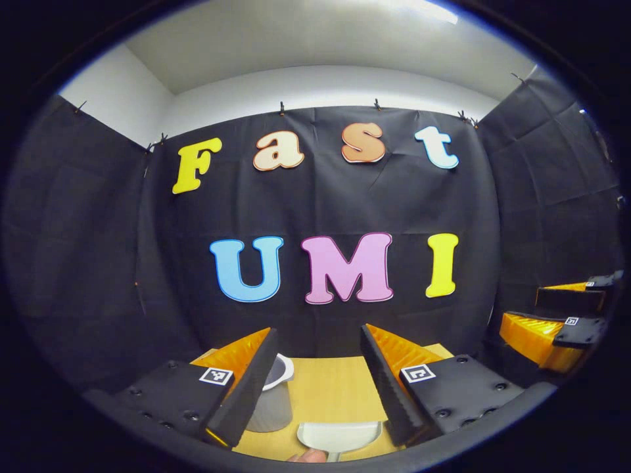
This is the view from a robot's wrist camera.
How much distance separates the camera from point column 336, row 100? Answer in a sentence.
In this image, the depth of point column 336, row 100 is roughly 645 millimetres.
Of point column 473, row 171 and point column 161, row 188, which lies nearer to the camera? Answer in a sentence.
Between point column 473, row 171 and point column 161, row 188, the lens is nearest to point column 473, row 171.
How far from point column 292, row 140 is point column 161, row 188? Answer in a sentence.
distance from point column 161, row 188 to point column 292, row 140 is roughly 572 millimetres
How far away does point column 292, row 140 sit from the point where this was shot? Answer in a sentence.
Along the camera's viewing axis, point column 292, row 140 is 621 millimetres out.
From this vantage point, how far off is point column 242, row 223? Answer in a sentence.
From the lens, point column 242, row 223 is about 635 millimetres away.
